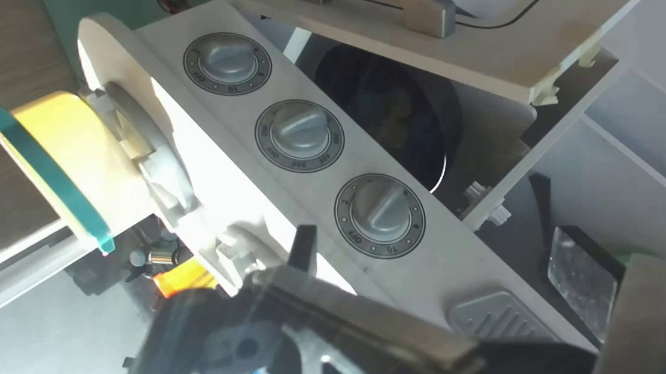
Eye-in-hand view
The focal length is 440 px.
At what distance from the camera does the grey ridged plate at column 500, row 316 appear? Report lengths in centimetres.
24.7 centimetres
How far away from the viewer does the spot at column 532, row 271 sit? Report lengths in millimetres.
496 millimetres
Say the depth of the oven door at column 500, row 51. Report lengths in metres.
0.227 metres
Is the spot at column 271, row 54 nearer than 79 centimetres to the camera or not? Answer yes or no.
yes
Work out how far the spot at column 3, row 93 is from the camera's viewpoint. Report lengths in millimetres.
2330 millimetres
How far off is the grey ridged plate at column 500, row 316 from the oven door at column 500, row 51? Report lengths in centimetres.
14.7 centimetres
